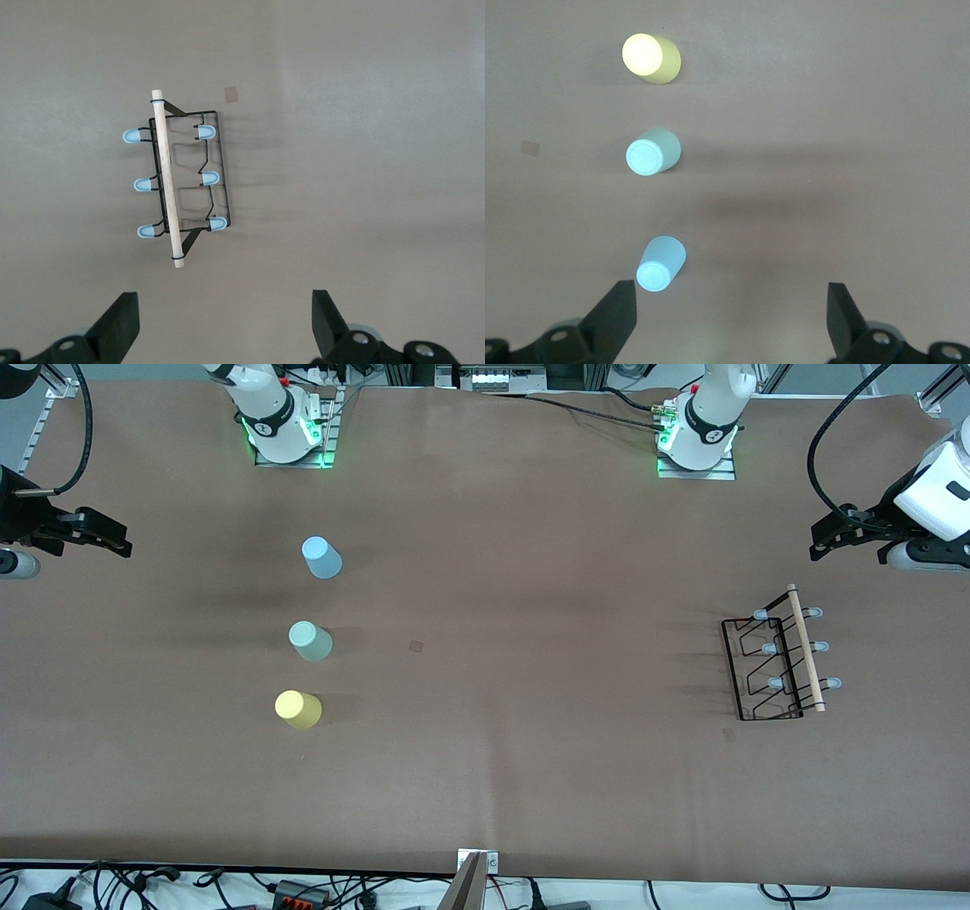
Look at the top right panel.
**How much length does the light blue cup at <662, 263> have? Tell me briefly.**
10.3 cm end to end.

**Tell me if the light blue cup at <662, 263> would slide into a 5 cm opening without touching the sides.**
no

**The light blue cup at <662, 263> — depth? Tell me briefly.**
Around 53.5 cm.

